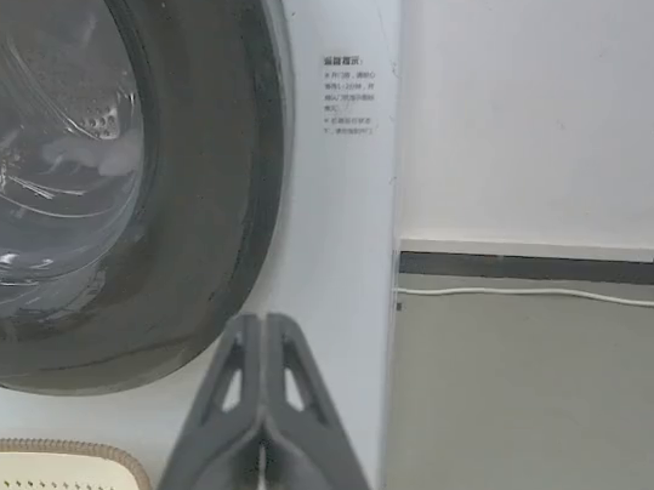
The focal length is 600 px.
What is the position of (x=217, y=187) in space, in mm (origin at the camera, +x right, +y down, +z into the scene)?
(-66, -34, 355)

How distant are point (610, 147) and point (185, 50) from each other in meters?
0.74

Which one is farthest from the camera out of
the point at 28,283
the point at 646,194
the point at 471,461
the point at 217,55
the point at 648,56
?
the point at 646,194

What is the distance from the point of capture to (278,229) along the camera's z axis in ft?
1.35

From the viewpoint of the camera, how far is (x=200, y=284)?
39.2 centimetres

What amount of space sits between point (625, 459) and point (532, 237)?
374 millimetres

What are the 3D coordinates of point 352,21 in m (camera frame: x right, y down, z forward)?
(0.012, -0.121, 0.338)

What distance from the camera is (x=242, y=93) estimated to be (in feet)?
1.06

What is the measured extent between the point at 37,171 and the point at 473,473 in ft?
1.86

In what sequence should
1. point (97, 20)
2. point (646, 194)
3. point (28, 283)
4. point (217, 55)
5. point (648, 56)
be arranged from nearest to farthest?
point (217, 55) → point (97, 20) → point (28, 283) → point (648, 56) → point (646, 194)

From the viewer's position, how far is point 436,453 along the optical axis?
717 mm

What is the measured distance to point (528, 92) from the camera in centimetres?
87.3

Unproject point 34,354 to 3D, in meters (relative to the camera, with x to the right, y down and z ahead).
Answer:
(-0.238, 0.089, 0.453)

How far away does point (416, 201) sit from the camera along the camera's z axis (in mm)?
977

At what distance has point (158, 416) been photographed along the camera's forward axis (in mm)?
528

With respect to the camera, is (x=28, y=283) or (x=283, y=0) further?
(x=28, y=283)

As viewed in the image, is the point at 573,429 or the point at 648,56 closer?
the point at 573,429

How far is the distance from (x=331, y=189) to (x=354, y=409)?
0.642ft

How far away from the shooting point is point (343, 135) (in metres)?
0.37

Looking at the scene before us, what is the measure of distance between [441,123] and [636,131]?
0.850ft

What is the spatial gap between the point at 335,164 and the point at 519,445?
506 millimetres

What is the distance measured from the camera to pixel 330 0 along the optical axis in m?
0.34

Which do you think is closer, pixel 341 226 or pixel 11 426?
pixel 341 226
